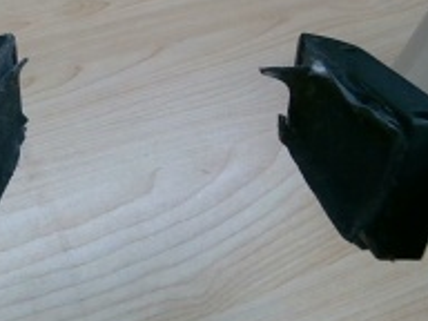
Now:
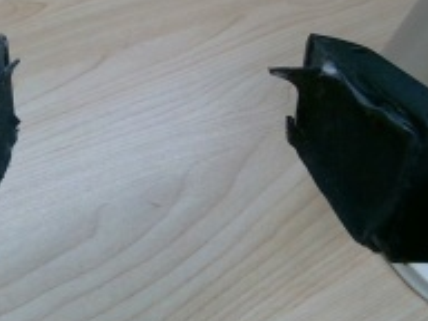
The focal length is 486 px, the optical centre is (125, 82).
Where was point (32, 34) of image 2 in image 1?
[96, 27]
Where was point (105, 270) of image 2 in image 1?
[160, 221]
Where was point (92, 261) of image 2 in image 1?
[148, 213]
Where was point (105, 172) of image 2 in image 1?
[161, 142]
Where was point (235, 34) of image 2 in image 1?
[280, 33]
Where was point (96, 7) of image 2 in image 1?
[154, 7]
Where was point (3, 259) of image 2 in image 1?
[72, 206]
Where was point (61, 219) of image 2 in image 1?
[121, 178]
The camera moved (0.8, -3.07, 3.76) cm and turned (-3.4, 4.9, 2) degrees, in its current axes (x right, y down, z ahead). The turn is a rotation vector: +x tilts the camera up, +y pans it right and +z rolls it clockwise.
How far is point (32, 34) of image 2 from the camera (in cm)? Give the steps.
Match in image 1: (96, 27)
Lens distortion: small
Without the rotation = (96, 27) rotated by (3.4, -4.9, -2) degrees = (51, -1)
Parallax in y = -1 - 34 = -35 px
Pixels from centre = -1 - 82 = -83 px
Depth = (focal length · move down - pixels from centre · move ahead) / parallax = (486 · (-3.07) - (-83) · 3.76) / (-35) = (-1492.02 - (-312.08)) / (-35) = -1179.94 / (-35) = 33.7 cm
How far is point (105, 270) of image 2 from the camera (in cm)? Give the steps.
Match in image 1: (160, 221)
Lens distortion: small
Without the rotation = (160, 221) rotated by (3.4, -4.9, -2) degrees = (122, 189)
Parallax in y = 189 - 270 = -81 px
Pixels from centre = 189 - 82 = 107 px
Depth = (focal length · move down - pixels from centre · move ahead) / parallax = (486 · (-3.07) - 107 · 3.76) / (-81) = (-1492.02 - 402.32) / (-81) = -1894.34 / (-81) = 23.4 cm
